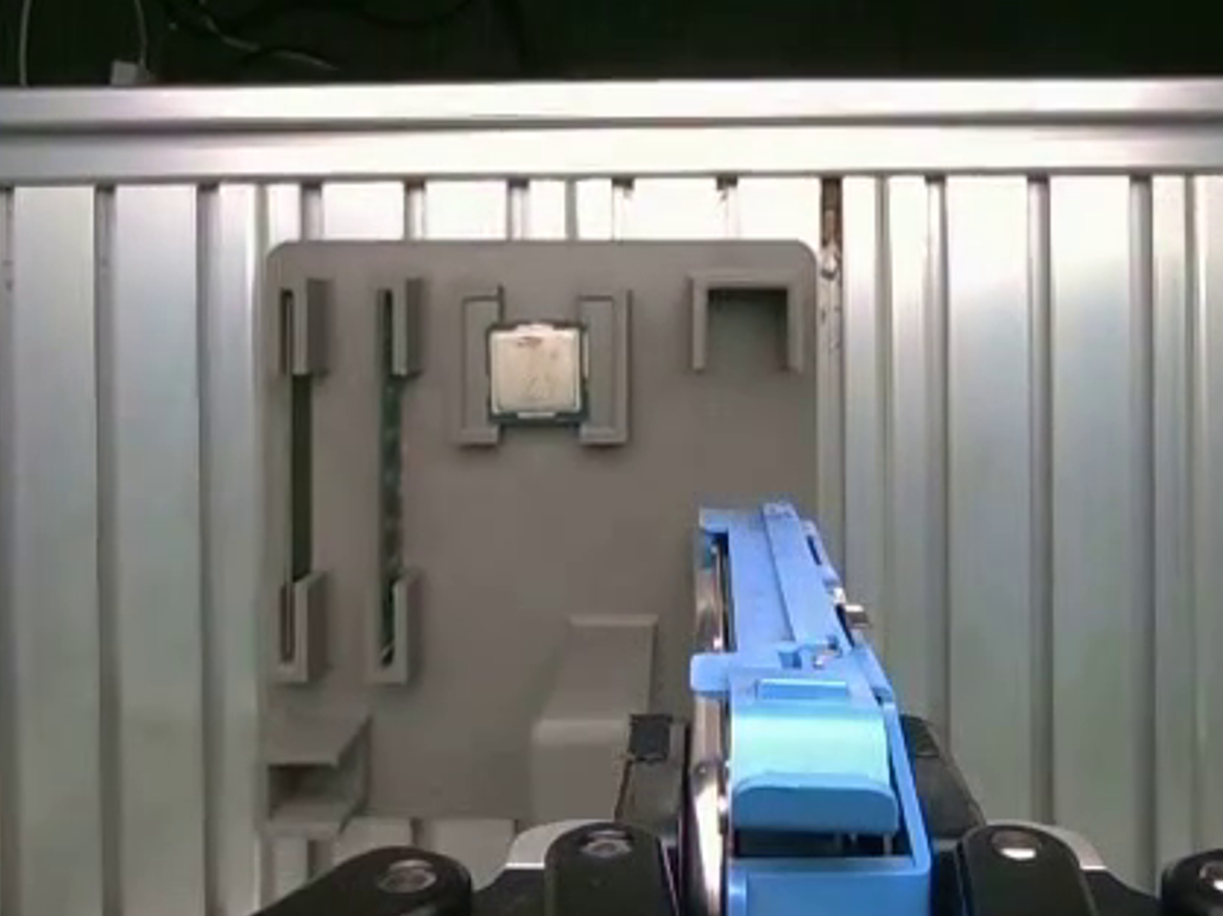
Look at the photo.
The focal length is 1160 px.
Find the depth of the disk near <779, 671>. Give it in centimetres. roughly 14.4 centimetres
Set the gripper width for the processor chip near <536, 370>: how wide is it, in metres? roughly 0.033 metres
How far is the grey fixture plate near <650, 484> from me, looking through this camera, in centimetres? roughly 43.5 centimetres
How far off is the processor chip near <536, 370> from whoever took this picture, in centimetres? roughly 42.3 centimetres
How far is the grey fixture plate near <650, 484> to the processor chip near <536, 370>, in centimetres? roughly 6.1 centimetres
